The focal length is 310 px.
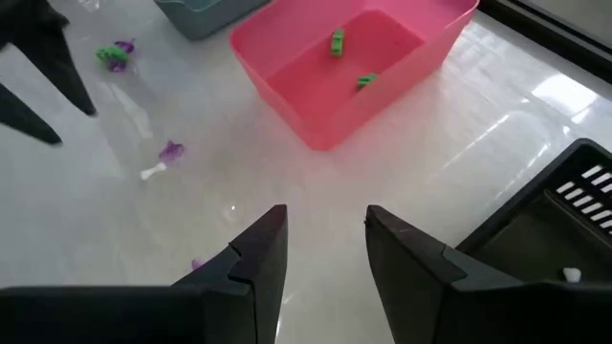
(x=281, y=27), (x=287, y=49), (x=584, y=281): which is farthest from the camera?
(x=287, y=49)

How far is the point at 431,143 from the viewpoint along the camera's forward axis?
274 millimetres

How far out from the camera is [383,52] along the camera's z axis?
31.9 cm

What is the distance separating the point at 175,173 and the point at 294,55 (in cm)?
16.9

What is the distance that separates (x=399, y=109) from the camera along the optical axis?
292 millimetres

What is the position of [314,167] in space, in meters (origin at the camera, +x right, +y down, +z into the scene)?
(0.009, -0.002, 0.278)

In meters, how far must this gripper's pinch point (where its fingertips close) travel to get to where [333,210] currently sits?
0.15

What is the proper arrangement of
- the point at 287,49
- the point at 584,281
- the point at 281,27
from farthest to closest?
the point at 287,49 > the point at 281,27 > the point at 584,281

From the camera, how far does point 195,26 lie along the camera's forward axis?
0.34 meters

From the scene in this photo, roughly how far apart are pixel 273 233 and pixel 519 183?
9.74 inches

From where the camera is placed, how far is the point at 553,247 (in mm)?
224

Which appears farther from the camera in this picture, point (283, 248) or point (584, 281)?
point (584, 281)

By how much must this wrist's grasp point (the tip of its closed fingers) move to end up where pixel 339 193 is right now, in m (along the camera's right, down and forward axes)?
(0.020, 0.001, 0.156)

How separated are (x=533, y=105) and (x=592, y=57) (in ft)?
0.22

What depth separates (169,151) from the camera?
0.30 m

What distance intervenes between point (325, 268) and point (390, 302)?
16.1cm

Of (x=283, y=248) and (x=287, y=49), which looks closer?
(x=283, y=248)

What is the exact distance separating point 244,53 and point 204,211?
14.7 centimetres

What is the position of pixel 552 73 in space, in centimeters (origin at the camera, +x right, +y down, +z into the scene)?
(23.1, -9.1, 28.7)

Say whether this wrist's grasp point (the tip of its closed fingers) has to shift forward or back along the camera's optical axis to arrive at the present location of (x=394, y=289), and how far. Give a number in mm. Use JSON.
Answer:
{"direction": "back", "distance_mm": 26}

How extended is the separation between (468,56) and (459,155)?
0.368ft

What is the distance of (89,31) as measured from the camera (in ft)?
1.30

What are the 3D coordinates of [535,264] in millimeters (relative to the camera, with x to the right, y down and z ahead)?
(166, 67, 221)

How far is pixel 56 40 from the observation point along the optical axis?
23.1cm

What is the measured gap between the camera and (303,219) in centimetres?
26.0

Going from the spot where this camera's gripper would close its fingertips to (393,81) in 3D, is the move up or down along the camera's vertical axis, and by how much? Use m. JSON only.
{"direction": "up", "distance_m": 0.090}

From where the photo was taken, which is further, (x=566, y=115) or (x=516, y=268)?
(x=566, y=115)
